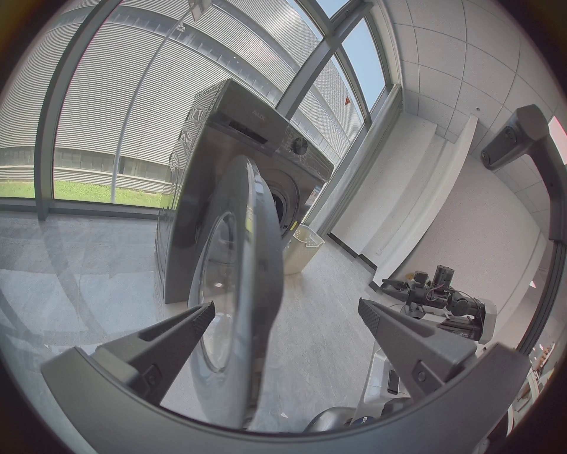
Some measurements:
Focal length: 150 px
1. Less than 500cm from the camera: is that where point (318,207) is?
Yes
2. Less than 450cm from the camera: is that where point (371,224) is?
Yes
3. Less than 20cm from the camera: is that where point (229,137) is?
No
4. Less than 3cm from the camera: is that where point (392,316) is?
No
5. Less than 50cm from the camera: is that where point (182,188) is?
Yes
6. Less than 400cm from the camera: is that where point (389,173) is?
Yes
